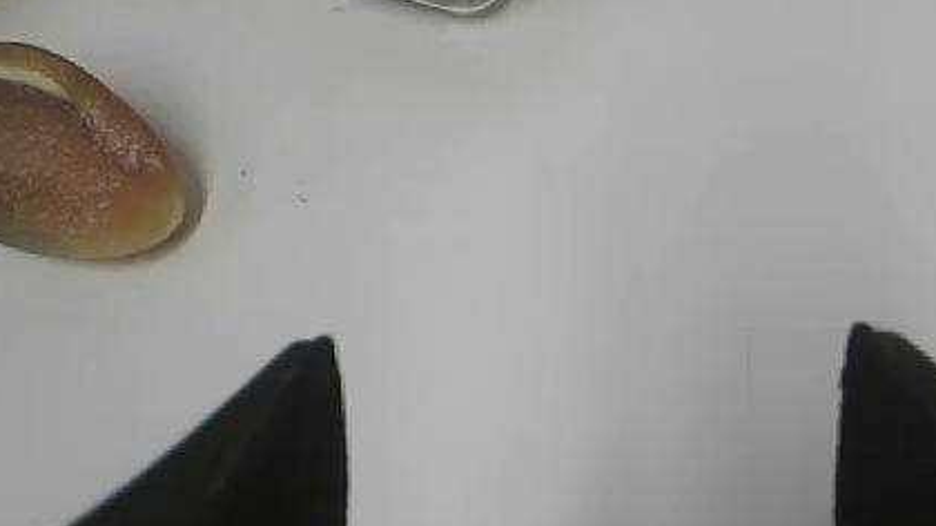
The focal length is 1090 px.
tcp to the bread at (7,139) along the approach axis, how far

~9.5 in

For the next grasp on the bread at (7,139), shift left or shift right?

left

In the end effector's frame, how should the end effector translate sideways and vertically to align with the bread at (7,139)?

left: 7.3 in, down: 2.4 in

